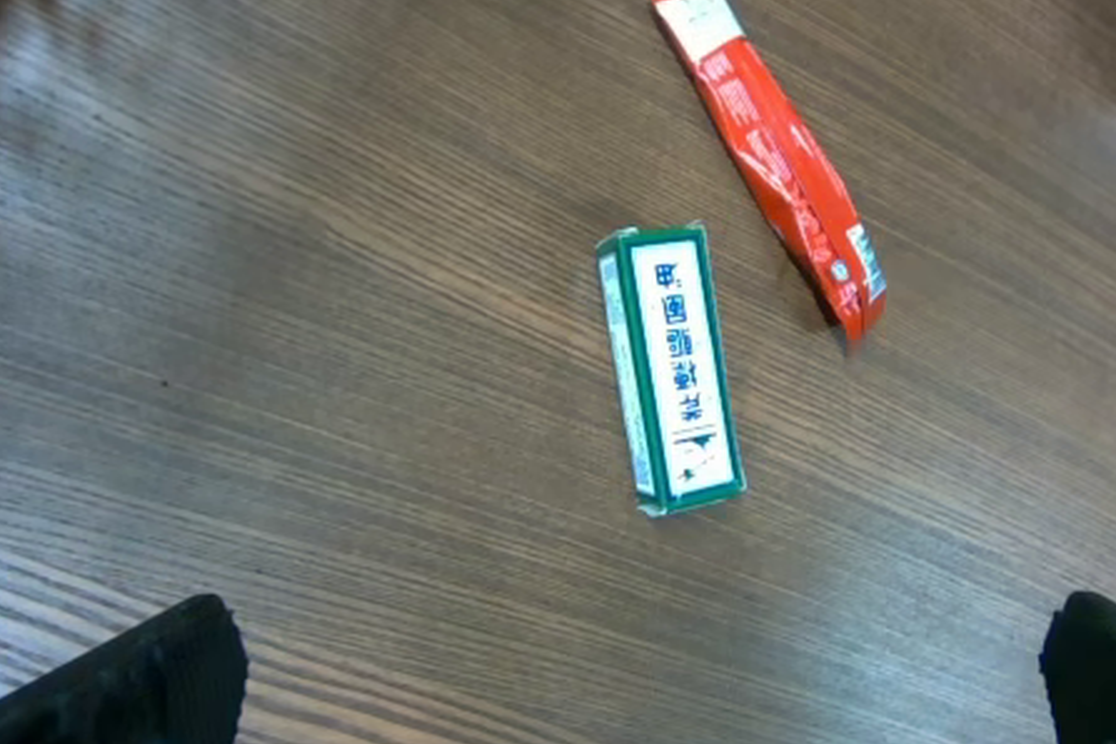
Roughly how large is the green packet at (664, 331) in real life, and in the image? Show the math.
Actual size ≈ 9.3 cm
Edges: (649, 233), (693, 506)
Apparent size = √((693 − 649)² + (506 − 233)²) = 277 px
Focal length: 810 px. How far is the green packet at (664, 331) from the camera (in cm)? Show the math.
Distance = focal length × actual size / apparent size = 810 × 9.3 / 277 = 27.2 cm
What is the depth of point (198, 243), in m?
0.252
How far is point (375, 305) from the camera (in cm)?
26.9
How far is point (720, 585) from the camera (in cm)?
30.6
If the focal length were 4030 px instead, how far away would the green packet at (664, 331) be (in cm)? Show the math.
Distance = focal length × actual size / apparent size = 4030 × 9.3 / 277 = 135.3 cm
